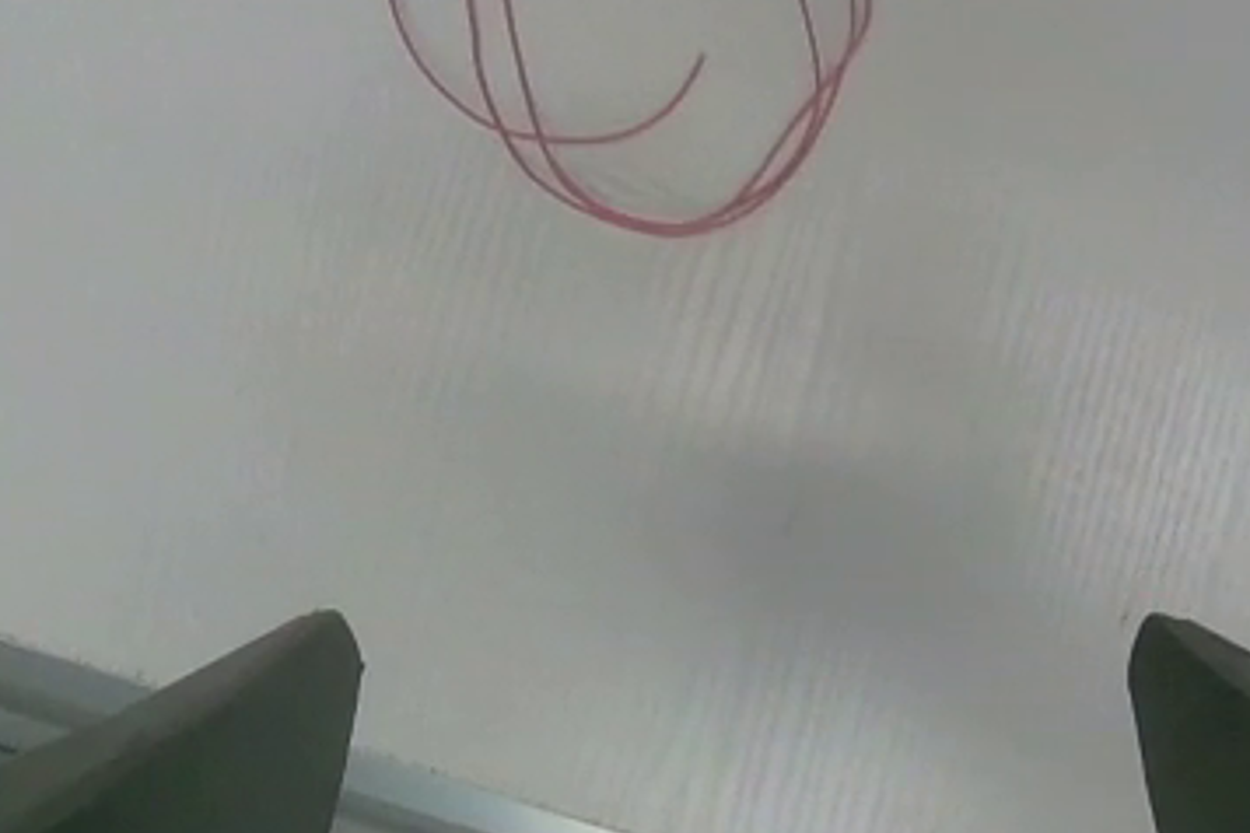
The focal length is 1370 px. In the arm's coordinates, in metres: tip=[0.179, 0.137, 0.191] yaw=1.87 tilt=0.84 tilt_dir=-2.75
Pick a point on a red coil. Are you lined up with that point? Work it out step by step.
Red coil: pixel (533, 145)
Where the gripper would land if it went straight down: (824, 538)
Gap right in the image ≈ -0.069 m
Gap up in the image ≈ 0.096 m
Image right, in the arm's axes = (cos(yaw), sin(yaw)) = (cos(1.87), sin(1.87)) = (-0.295, 0.956)
Image up, in the arm's axes = (-sin(yaw), cos(yaw)) = (-0.956, -0.295)
Move = gap right × image right + gap up × image up = -0.069 × (-0.295, 0.956) + 0.096 × (-0.956, -0.295) = (-0.071, -0.094) m
Goal = tip + move = (0.179, 0.137) + (-0.071, -0.094) = (0.108, 0.043) m
Length of the move = √((-0.071)² + (-0.094)²) = 0.118 m
Lined up (within 0.02 m)? 0.118 ≥ 0.02, so no
